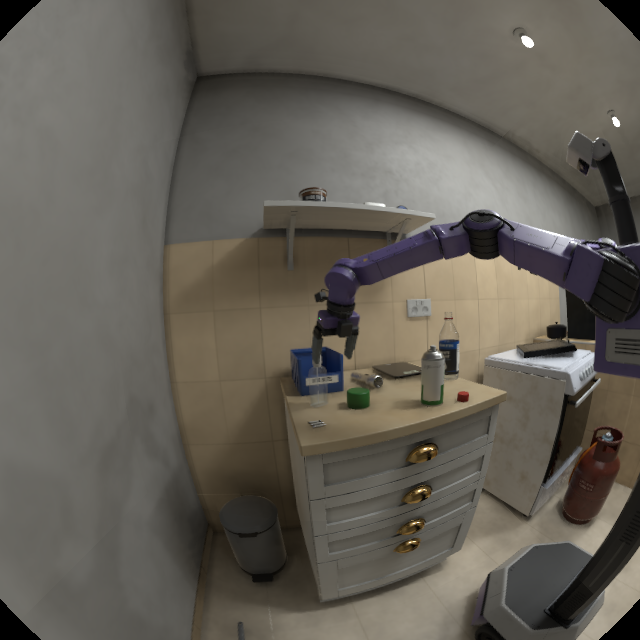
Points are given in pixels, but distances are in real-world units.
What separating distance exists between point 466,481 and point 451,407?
1.028 ft

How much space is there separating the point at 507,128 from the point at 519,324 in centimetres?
165.8

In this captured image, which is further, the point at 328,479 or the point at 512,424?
the point at 512,424

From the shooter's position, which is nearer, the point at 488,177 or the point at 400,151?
the point at 400,151

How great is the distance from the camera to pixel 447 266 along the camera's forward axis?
1.240m

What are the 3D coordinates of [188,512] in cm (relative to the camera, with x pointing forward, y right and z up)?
(79.2, -57.7, -84.5)

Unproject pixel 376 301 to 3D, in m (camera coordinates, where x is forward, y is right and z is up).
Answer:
(1.149, 0.258, 0.085)

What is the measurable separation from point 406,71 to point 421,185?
2.721 ft

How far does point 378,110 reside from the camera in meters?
1.158

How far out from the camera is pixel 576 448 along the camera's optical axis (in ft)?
2.696

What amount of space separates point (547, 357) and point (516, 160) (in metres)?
1.747

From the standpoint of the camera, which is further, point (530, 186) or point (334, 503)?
point (530, 186)

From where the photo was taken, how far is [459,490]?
0.603 metres

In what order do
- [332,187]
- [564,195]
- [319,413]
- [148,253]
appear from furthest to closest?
[564,195] → [332,187] → [148,253] → [319,413]

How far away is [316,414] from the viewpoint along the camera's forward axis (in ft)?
2.085

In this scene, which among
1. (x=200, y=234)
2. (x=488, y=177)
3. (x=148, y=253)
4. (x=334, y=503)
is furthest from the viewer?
(x=488, y=177)

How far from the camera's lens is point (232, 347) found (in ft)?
3.329

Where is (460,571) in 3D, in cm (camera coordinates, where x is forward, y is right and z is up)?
(60.7, 62.2, -111.4)

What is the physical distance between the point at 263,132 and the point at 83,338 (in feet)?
3.896

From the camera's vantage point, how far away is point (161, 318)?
3.020ft

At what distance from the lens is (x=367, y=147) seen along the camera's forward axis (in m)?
1.140

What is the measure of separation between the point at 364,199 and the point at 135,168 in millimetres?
999

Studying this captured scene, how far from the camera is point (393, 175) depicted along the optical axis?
1172mm
